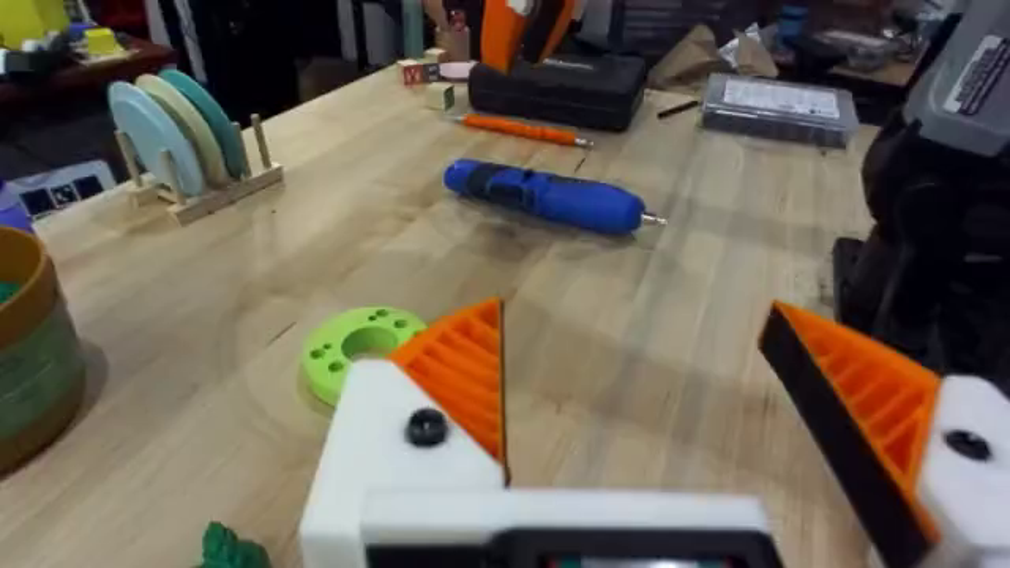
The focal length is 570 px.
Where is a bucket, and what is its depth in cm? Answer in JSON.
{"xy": [40, 347], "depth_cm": 31.4}
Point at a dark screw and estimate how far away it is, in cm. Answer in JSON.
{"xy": [426, 425], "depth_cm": 13.4}
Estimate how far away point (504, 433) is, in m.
0.146
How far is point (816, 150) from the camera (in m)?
0.748
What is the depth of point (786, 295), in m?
0.486
